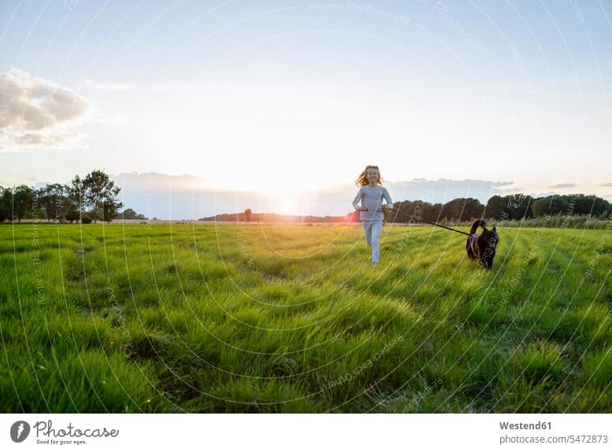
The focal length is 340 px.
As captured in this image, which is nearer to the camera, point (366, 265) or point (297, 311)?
point (297, 311)

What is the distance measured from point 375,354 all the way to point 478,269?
4.69 m

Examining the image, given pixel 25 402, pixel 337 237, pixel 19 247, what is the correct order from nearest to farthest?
pixel 25 402
pixel 19 247
pixel 337 237

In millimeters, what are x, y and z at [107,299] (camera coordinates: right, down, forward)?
(-2875, 1113, 4962)

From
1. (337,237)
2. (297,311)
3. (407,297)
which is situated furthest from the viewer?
(337,237)

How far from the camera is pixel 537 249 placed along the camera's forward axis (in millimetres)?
9197

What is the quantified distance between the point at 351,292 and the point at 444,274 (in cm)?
244

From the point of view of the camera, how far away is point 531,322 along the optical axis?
4383mm

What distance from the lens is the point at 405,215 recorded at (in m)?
6.22

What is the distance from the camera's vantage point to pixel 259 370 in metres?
3.14

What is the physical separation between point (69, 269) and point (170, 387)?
14.5 ft

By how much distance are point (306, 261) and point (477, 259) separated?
12.6 feet

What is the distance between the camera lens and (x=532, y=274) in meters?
6.71

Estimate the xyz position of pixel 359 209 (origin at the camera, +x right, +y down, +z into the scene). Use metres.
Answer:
(1.44, -0.34, 9.10)

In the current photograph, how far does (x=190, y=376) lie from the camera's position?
3.07 metres

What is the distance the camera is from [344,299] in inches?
187

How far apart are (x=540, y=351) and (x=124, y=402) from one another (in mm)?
3813

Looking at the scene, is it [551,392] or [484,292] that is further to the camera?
[484,292]

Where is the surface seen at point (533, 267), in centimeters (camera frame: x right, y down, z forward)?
(493, 98, 734)

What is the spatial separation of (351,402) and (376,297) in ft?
7.17

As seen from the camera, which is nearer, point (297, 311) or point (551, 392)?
point (551, 392)

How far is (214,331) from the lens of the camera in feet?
12.0

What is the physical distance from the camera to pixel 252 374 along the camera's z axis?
3.11 metres
